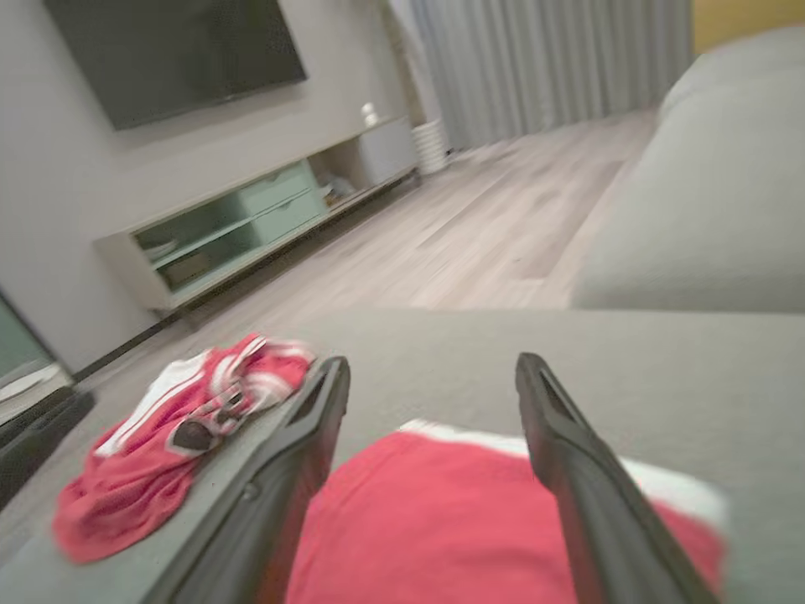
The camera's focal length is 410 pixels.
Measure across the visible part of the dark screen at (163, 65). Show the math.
True span: about 118.0 cm
Edges: (77, 65), (301, 65)
Span in the image = 301 - 77 = 224 px
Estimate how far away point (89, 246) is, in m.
1.815
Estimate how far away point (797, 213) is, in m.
0.427
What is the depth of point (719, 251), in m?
0.438
